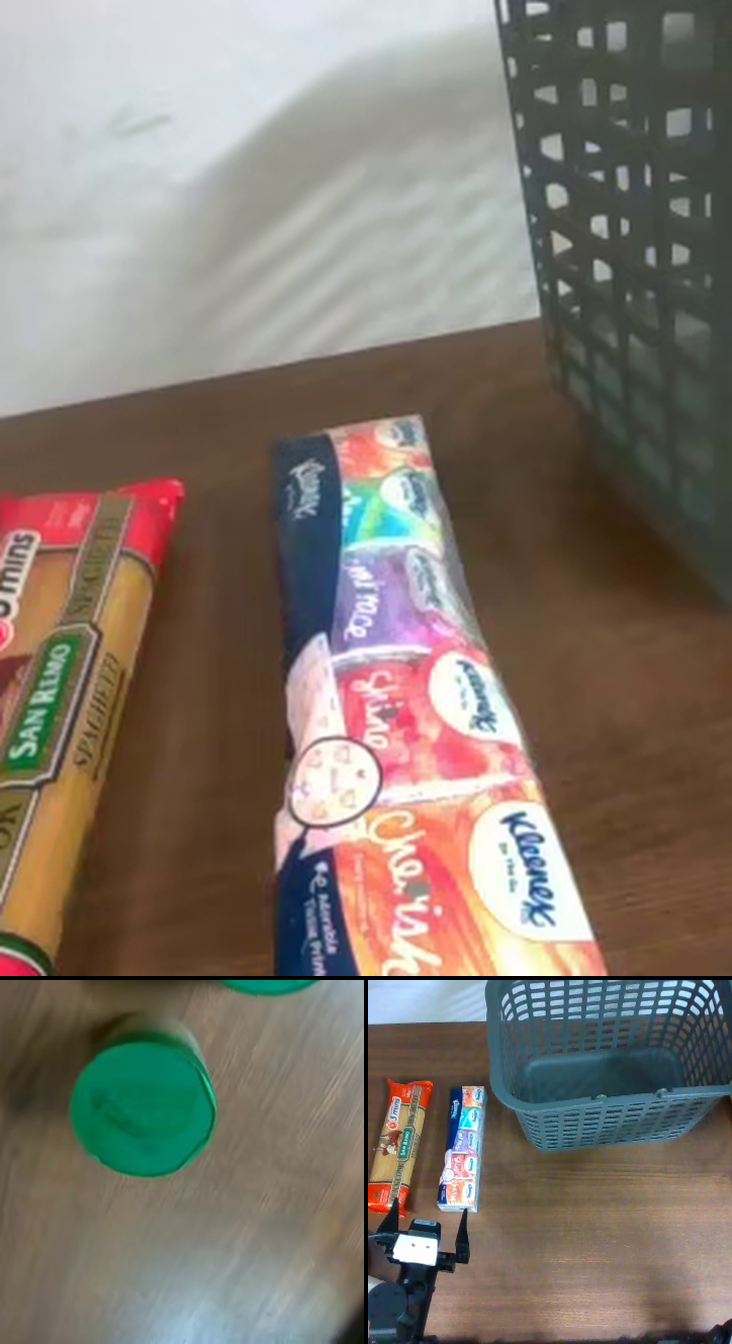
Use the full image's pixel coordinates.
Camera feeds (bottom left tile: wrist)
Q1. what is distance of the jars at (x=142, y=1107) to the camera
In cm, please. A rough figure will do.
A1. 18 cm.

Q2. the jars at (x=142, y=1107), width
In cm, please. A rough figure will do.
A2. Something like 7 cm.

